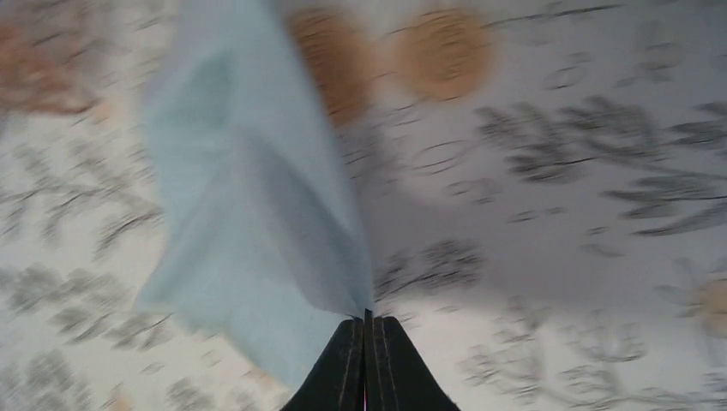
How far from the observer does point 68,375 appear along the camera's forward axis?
178mm

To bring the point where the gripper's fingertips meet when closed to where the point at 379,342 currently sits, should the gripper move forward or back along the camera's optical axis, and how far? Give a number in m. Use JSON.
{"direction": "back", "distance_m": 0.017}

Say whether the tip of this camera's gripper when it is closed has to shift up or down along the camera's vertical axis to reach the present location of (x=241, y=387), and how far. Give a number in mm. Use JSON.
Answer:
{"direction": "down", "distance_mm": 40}

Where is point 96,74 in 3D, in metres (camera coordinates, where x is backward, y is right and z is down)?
(-0.146, -0.108, -0.054)

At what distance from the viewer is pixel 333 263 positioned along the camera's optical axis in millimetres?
110

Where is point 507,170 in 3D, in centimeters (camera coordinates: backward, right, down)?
(-11.1, 4.3, -1.1)

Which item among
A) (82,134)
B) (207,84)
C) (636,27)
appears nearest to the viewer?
(636,27)

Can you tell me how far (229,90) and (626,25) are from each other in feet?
0.374

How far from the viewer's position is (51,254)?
0.168 metres

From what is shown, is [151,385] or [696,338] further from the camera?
[151,385]

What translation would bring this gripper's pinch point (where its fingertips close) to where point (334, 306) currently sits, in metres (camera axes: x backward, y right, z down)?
(-0.016, -0.011, -0.005)

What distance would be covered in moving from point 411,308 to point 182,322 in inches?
3.85

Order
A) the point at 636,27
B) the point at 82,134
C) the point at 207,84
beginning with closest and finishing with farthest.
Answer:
1. the point at 636,27
2. the point at 207,84
3. the point at 82,134

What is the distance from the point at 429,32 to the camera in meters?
0.110

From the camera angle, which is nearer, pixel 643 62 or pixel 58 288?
pixel 643 62

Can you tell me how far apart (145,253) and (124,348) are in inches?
1.93

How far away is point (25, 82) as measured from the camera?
15.6 cm

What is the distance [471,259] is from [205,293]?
0.314 ft

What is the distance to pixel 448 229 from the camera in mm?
118

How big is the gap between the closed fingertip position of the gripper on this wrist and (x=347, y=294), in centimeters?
1.8

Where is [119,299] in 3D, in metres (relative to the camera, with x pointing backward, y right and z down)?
(-0.161, -0.109, 0.040)

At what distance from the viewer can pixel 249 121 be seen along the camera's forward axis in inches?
4.45

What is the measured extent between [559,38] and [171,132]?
0.128 meters

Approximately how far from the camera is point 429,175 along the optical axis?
0.117 metres

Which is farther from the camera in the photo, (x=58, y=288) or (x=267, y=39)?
(x=58, y=288)

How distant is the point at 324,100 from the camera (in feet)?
0.401

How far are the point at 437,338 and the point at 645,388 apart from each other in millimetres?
62
